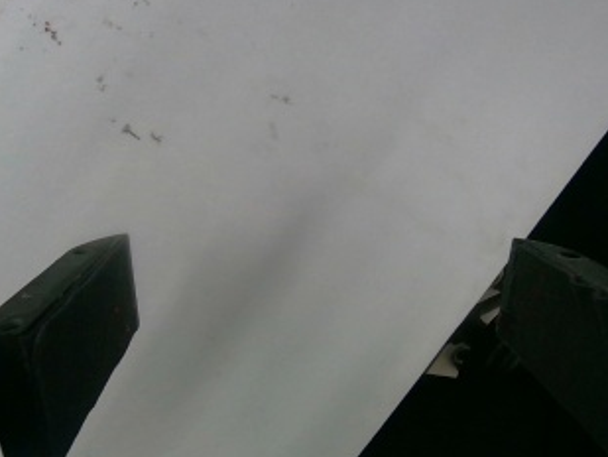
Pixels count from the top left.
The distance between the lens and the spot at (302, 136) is 20 centimetres.
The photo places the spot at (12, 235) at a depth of 17 centimetres.
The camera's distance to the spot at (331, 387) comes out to 22 centimetres.
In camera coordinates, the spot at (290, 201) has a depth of 20 centimetres.
